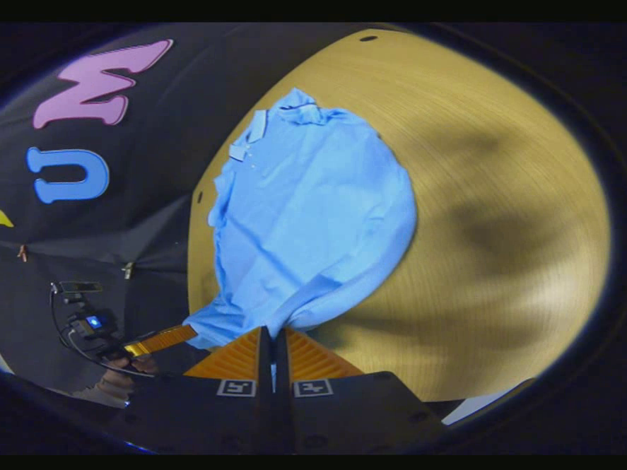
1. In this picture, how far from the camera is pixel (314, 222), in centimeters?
24.4
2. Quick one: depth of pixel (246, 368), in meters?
0.079
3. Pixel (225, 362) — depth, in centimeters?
8.2
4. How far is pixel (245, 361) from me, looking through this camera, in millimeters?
85
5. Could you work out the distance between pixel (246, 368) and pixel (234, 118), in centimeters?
67.8
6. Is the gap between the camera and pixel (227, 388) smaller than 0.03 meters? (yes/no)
No.
